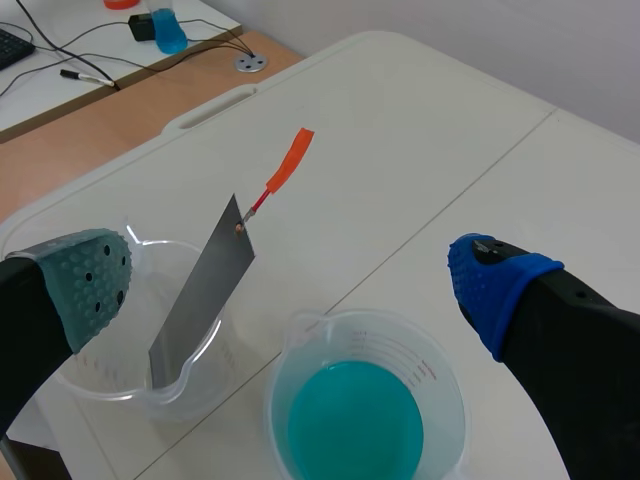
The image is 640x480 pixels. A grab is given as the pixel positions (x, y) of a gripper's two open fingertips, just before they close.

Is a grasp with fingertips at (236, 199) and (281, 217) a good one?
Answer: No

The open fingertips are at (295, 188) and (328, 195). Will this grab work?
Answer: No

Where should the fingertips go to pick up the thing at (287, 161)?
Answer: [[266, 162], [314, 173]]

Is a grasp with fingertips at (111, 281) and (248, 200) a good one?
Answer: No

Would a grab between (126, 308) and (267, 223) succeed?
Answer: Yes

